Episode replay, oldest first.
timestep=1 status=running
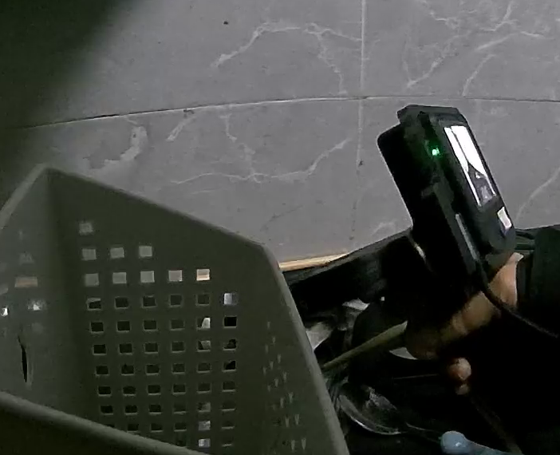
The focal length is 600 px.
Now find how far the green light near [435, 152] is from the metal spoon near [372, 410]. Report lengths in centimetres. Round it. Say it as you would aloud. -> Sixteen centimetres
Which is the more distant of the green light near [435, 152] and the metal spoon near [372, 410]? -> The metal spoon
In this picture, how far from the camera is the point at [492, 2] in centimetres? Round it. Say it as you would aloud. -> Fifty-one centimetres
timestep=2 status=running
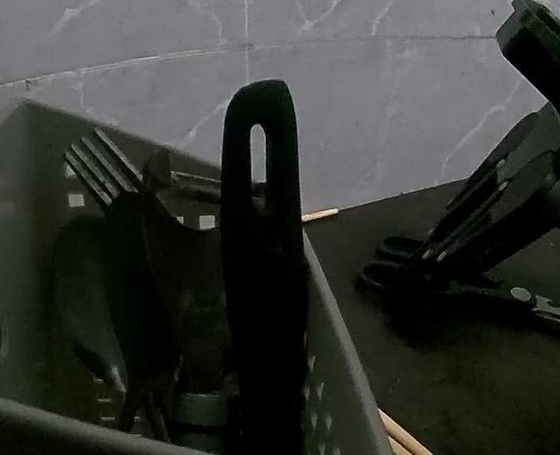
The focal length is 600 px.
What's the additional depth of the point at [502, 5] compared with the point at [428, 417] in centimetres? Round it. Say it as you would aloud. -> Twenty-four centimetres
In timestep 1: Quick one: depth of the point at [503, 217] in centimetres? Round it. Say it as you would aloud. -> Thirty-two centimetres
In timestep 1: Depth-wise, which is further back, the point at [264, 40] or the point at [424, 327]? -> The point at [264, 40]
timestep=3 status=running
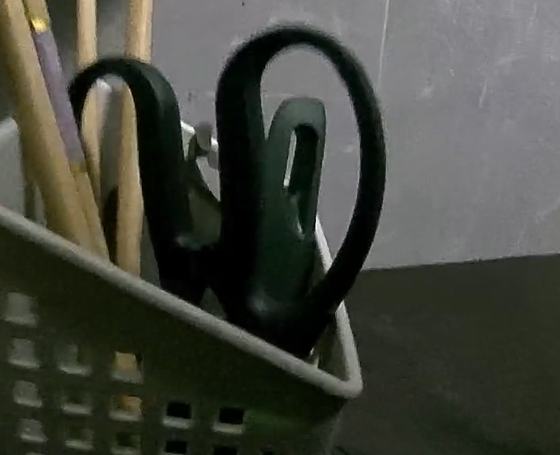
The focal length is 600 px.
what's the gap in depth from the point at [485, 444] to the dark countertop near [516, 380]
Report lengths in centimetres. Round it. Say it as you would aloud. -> Six centimetres
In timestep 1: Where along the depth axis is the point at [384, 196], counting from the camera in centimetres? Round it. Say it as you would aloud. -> Fifty-three centimetres
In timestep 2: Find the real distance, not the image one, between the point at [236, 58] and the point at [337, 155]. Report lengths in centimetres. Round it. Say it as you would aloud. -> Thirteen centimetres
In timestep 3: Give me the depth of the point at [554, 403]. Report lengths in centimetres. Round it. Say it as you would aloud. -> Thirty-five centimetres
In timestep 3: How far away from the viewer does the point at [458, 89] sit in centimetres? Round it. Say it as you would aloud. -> Fifty centimetres
